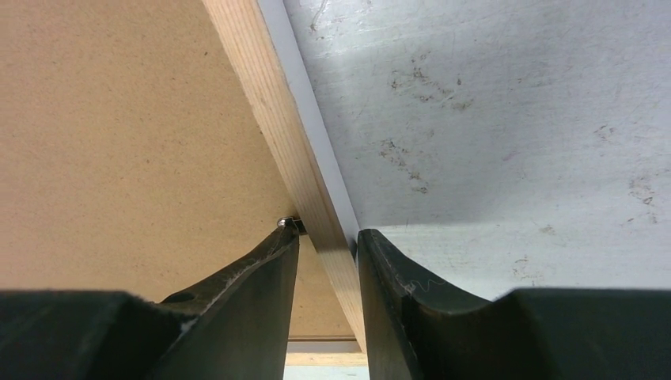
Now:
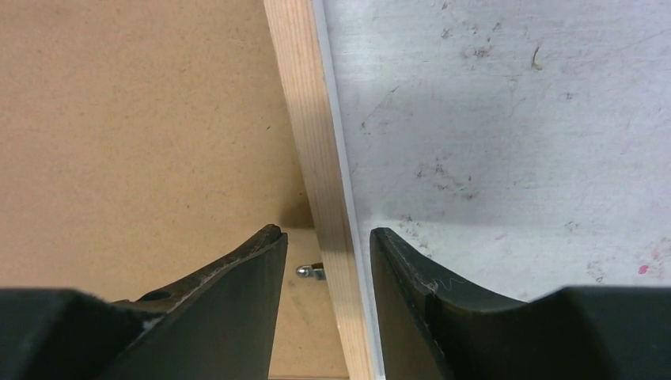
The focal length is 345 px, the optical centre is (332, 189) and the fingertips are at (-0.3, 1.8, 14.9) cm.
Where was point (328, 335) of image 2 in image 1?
[326, 292]
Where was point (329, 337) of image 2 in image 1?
[328, 295]
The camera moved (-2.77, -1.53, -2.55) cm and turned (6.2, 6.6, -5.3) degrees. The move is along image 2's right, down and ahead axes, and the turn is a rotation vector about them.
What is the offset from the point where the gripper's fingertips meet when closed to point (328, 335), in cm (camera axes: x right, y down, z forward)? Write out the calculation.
Same point in image 1: (326, 292)
Lens distortion: small
With the camera's turn undone = (326, 292) rotated by (-6.2, -6.6, 5.3) degrees = (273, 333)
Disparity in x = 273 - 328 = -55 px
Pixels from centre = 273 - 332 = -59 px
Depth = (focal length · move right - pixels from centre · move ahead) / disparity = (345 · (-2.77) - (-59) · (-2.55)) / (-55) = (-955.65 - 150.45) / (-55) = -1106.1 / (-55) = 20.1 cm
Right of the camera = (x - centre x) · depth / focal length = (328 - 332) · 20.1 / 345 = -0.2 cm
Down from the camera = (y - centre y) · depth / focal length = (335 - 189) · 20.1 / 345 = 8.5 cm
Offset = (right, down, depth) - fingertips = (-0.2, 8.5, 20.1) - (-0.3, 1.8, 14.9) = (0.1, 6.7, 5.2) cm
If I closed now, would that point be between the fingertips? no
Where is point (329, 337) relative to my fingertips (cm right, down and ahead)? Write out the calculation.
Same point in image 1: (328, 295)
Lens distortion: small
With the camera's turn undone = (328, 295) rotated by (-6.2, -6.6, 5.3) degrees = (275, 336)
Disparity in x = 275 - 329 = -54 px
Pixels from centre = 275 - 332 = -57 px
Depth = (focal length · move right - pixels from centre · move ahead) / disparity = (345 · (-2.77) - (-57) · (-2.55)) / (-54) = (-955.65 - 145.35) / (-54) = -1101 / (-54) = 20.4 cm
Right of the camera = (x - centre x) · depth / focal length = (329 - 332) · 20.4 / 345 = -0.2 cm
Down from the camera = (y - centre y) · depth / focal length = (337 - 189) · 20.4 / 345 = 8.8 cm
Offset = (right, down, depth) - fingertips = (-0.2, 8.8, 20.4) - (-0.3, 1.8, 14.9) = (0.1, 7.0, 5.5) cm
If I closed now, would that point be between the fingertips? no
